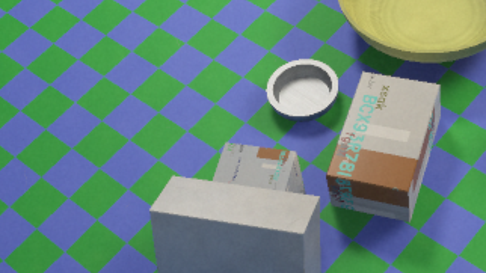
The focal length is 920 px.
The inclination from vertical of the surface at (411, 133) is 90°.
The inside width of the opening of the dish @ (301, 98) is 4.6 centimeters.
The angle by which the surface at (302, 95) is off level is 0°.
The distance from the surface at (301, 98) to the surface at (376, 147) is 10.1 centimeters.
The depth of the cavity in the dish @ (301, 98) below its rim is 1.2 centimeters.
